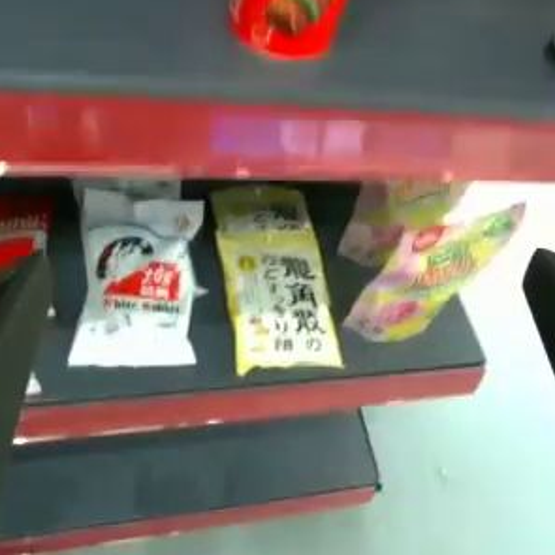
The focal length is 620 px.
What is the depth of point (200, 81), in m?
0.33
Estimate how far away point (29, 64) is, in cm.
31.3
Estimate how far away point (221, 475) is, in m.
1.12
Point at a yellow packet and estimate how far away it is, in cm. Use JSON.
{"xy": [441, 254], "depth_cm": 69.1}
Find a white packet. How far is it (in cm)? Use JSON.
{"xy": [132, 330], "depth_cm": 70.5}
